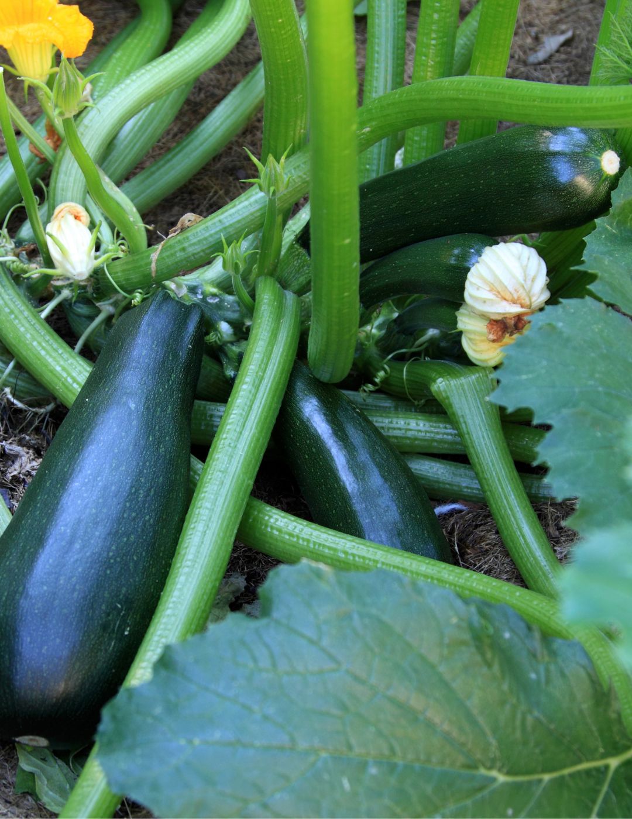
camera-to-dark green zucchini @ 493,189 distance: 0.731 meters
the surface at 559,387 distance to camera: 0.585 meters
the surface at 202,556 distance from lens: 0.633 meters
